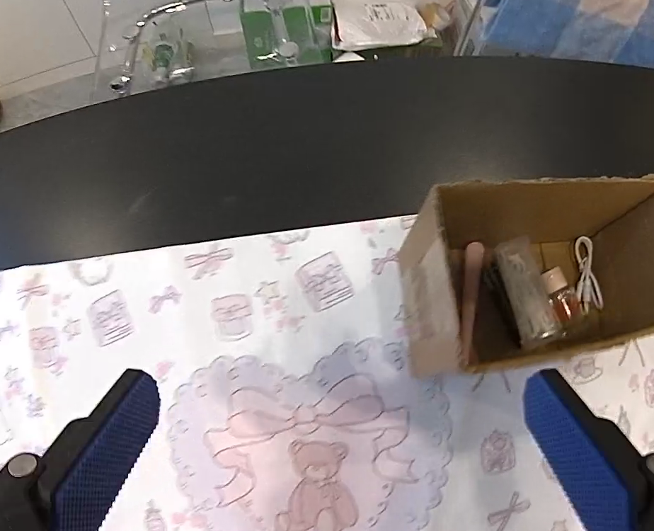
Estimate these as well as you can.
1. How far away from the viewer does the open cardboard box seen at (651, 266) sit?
about 25.6 centimeters
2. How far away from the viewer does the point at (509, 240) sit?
about 31.9 centimeters
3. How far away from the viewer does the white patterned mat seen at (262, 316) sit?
about 33.4 centimeters
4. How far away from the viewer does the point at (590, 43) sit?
about 53.9 centimeters
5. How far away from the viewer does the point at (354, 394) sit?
about 31.3 centimeters
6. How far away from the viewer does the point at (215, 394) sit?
about 31.5 centimeters
